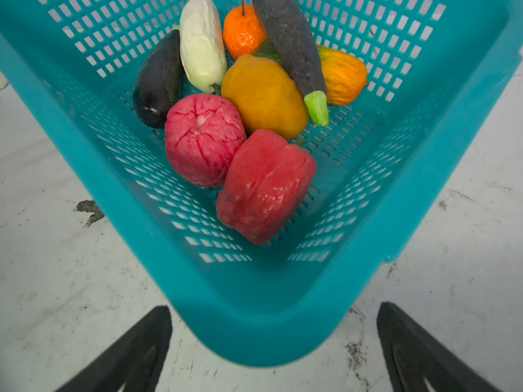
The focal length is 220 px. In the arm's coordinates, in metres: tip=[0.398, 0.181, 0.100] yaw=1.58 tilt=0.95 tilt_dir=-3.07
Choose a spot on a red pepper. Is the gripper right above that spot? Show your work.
Red pepper: at (264, 186)
Going straight down, the gripper lands at: (269, 316)
Gap right in the image ≈ -0.005 m
Gap up in the image ≈ 0.069 m
Image right, in the arm's axes = (cos(yaw), sin(yaw)) = (cos(1.58), sin(1.58)) = (-0.009, 1.000)
Image up, in the arm's axes = (-sin(yaw), cos(yaw)) = (-1.000, -0.009)
Move = gap right × image right + gap up × image up = -0.005 × (-0.009, 1.000) + 0.069 × (-1.000, -0.009) = (-0.069, -0.006) m
Goal = tip + move = (0.398, 0.181) + (-0.069, -0.006) = (0.329, 0.175) m
Length of the move = √((-0.069)² + (-0.006)²) = 0.069 m
Lined up (within 0.02 m)? 0.069 ≥ 0.02, so no
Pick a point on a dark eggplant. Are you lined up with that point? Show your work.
Dark eggplant: at (157, 80)
Going straight down, the gripper lands at: (269, 316)
Gap right in the image ≈ -0.113 m
Gap up in the image ≈ 0.190 m
Image right, in the arm's axes = (cos(yaw), sin(yaw)) = (cos(1.58), sin(1.58)) = (-0.009, 1.000)
Image up, in the arm's axes = (-sin(yaw), cos(yaw)) = (-1.000, -0.009)
Move = gap right × image right + gap up × image up = -0.113 × (-0.009, 1.000) + 0.190 × (-1.000, -0.009) = (-0.189, -0.115) m
Goal = tip + move = (0.398, 0.181) + (-0.189, -0.115) = (0.209, 0.066) m
Length of the move = √((-0.189)² + (-0.115)²) = 0.221 m
Lined up (within 0.02 m)? 0.221 ≥ 0.02, so no
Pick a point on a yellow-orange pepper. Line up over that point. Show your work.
Yellow-orange pepper: at (264, 95)
Going straight down, the gripper lands at: (269, 316)
Gap right in the image ≈ -0.006 m
Gap up in the image ≈ 0.150 m
Image right, in the arm's axes = (cos(yaw), sin(yaw)) = (cos(1.58), sin(1.58)) = (-0.009, 1.000)
Image up, in the arm's axes = (-sin(yaw), cos(yaw)) = (-1.000, -0.009)
Move = gap right × image right + gap up × image up = -0.006 × (-0.009, 1.000) + 0.150 × (-1.000, -0.009) = (-0.150, -0.007) m
Goal = tip + move = (0.398, 0.181) + (-0.150, -0.007) = (0.248, 0.174) m
Length of the move = √((-0.150)² + (-0.007)²) = 0.150 m
Lined up before the move (within 0.02 m)? 0.150 ≥ 0.02, so no
